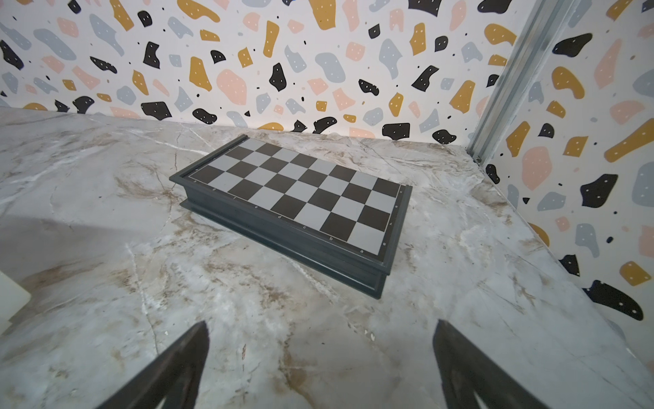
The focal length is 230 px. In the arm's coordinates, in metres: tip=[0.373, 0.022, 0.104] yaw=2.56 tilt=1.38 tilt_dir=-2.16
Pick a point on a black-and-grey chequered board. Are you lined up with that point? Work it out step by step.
Black-and-grey chequered board: pixel (339, 200)
Going straight down, the gripper lands at: (315, 405)
Offset right in the picture ≈ 0.018 m
Offset up in the picture ≈ 0.152 m
Picture right, in the arm's axes = (cos(yaw), sin(yaw)) = (cos(2.56), sin(2.56)) = (-0.836, 0.549)
Picture up, in the arm's axes = (-sin(yaw), cos(yaw)) = (-0.549, -0.836)
Move = offset right · picture right + offset up · picture up = 0.018 · (-0.836, 0.549) + 0.152 · (-0.549, -0.836) = (-0.098, -0.117) m
Goal = tip + move = (0.373, 0.022) + (-0.098, -0.117) = (0.275, -0.095) m
Length of the move = √((-0.098)² + (-0.117)²) = 0.153 m
Lined up (within 0.02 m)? 0.153 ≥ 0.02, so no
